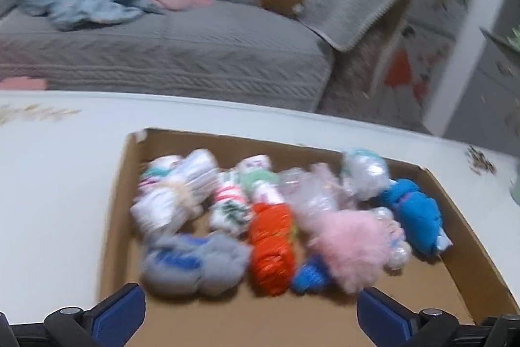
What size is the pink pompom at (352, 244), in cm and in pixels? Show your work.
True size ~ 6.1 cm
Opposite edges: (329, 213), (377, 277)
Apparent size = sqrt((377 - 329)**2 + (277 - 213)**2) = 80 px
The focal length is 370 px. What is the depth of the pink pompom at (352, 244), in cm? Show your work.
Distance = focal length * true size / apparent size = 370 * 6.1 / 80 = 28.2 cm
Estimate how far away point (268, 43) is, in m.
1.095
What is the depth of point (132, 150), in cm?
29.6
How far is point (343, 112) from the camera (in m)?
1.344
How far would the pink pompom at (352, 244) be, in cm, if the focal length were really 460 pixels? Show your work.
Distance = focal length * true size / apparent size = 460 * 6.1 / 80 = 35.1 cm
